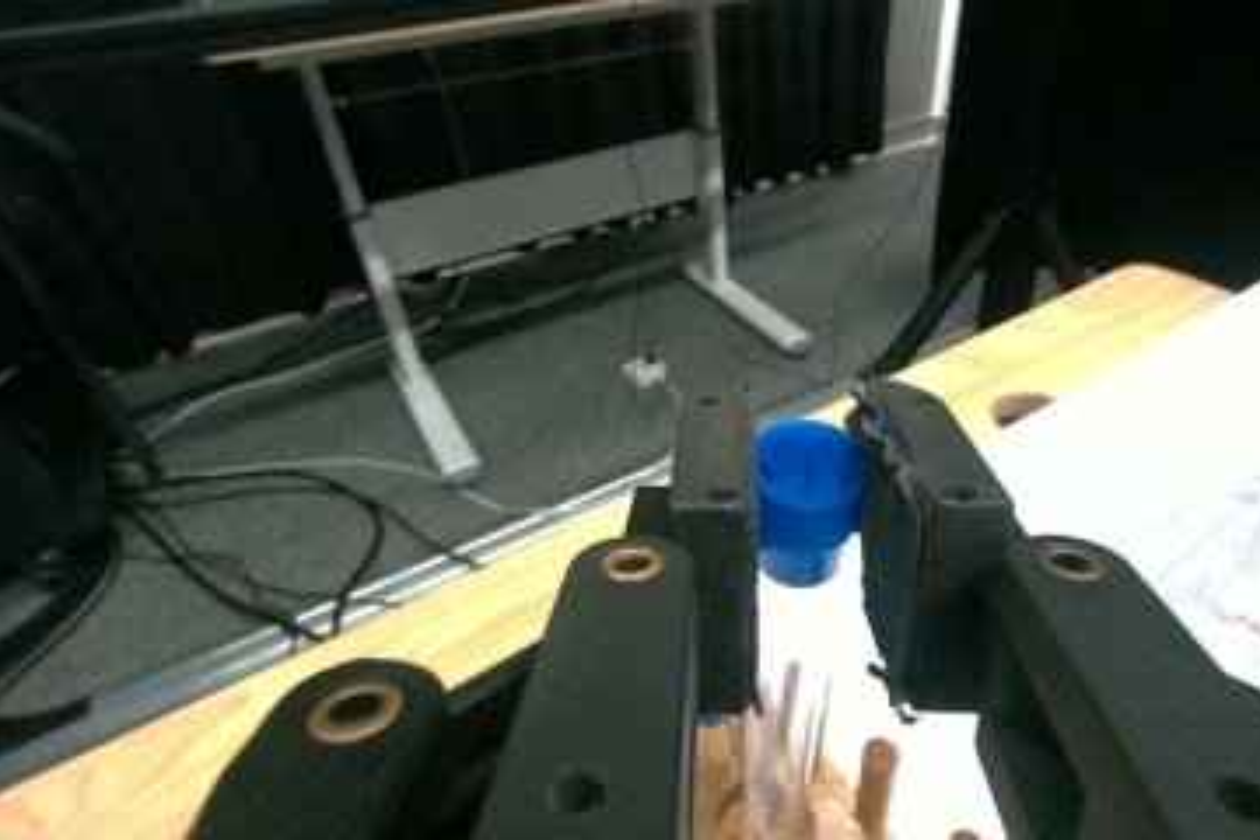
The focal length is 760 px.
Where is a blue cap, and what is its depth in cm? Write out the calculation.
Location: (806, 502)
Endpoints: (810, 418), (810, 586)
Size in the image = 586 − 418 = 168 px
True size ≈ 2.1 cm
Depth = focal length × true size ÷ size in the image = 760 × 2.1 ÷ 168 = 9.5 cm
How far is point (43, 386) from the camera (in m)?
1.180
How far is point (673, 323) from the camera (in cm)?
179.7
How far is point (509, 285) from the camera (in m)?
1.978
